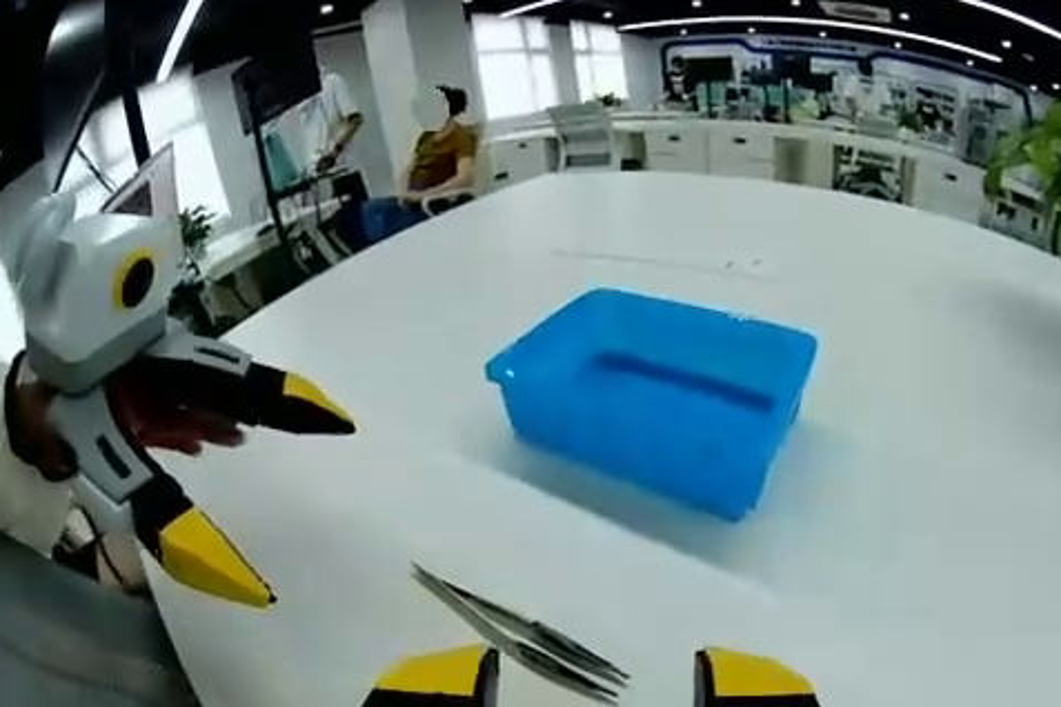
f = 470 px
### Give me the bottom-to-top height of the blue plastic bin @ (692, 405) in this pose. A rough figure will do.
About 5 cm.

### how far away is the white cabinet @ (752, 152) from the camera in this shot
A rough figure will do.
About 204 cm.

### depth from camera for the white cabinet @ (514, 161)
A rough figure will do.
About 279 cm.

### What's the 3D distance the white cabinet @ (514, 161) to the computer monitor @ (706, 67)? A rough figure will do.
About 238 cm.

